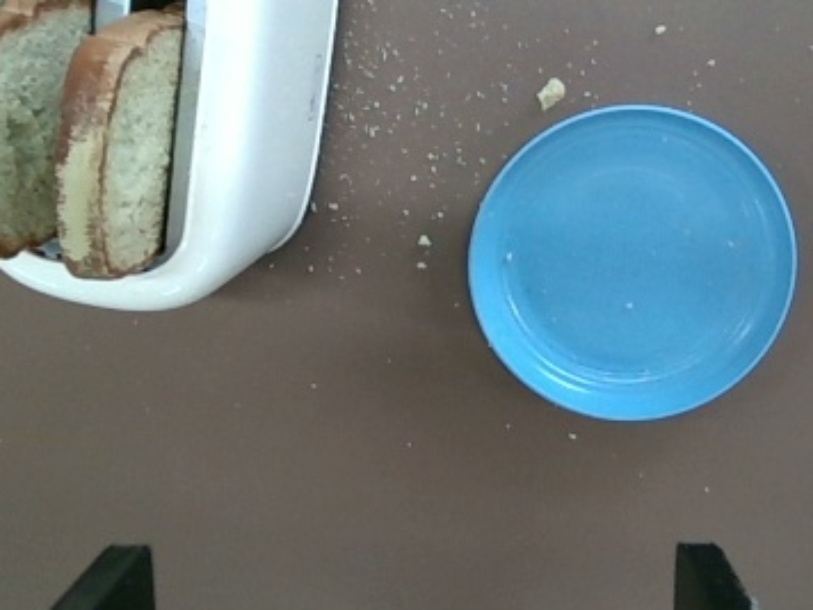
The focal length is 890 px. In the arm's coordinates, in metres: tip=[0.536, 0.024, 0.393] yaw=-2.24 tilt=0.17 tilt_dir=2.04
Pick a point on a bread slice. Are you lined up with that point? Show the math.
Bread slice: pixel (1, 81)
Where the gripper would land: (501, 181)
Gap right in the picture ≈ -0.182 m
Gap up in the picture ≈ 0.078 m
Picture right, in the arm's axes = (cos(yaw), sin(yaw)) = (cos(-2.24), sin(-2.24)) = (-0.620, -0.784)
Picture up, in the arm's axes = (-sin(yaw), cos(yaw)) = (0.784, -0.620)
Move = gap right × picture right + gap up × picture up = -0.182 × (-0.620, -0.784) + 0.078 × (0.784, -0.620) = (0.174, 0.094) m
Goal = tip + move = (0.536, 0.024) + (0.174, 0.094) = (0.710, 0.118) m
Length of the move = √(0.174² + 0.094²) = 0.198 m
Lined up (within 0.02 m)? 0.198 ≥ 0.02, so no
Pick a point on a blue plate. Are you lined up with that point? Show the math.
Blue plate: pixel (631, 266)
Where the gripper would land: (501, 181)
Gap right in the picture ≈ 0.081 m
Gap up in the picture ≈ -0.059 m
Picture right, in the arm's axes = (cos(yaw), sin(yaw)) = (cos(-2.24), sin(-2.24)) = (-0.620, -0.784)
Picture up, in the arm's axes = (-sin(yaw), cos(yaw)) = (0.784, -0.620)
Move = gap right × picture right + gap up × picture up = 0.081 × (-0.620, -0.784) + (-0.059) × (0.784, -0.620) = (-0.096, -0.027) m
Goal = tip + move = (0.536, 0.024) + (-0.096, -0.027) = (0.440, -0.003) m
Length of the move = √((-0.096)² + (-0.027)²) = 0.100 m
Lined up (within 0.02 m)? 0.100 ≥ 0.02, so no
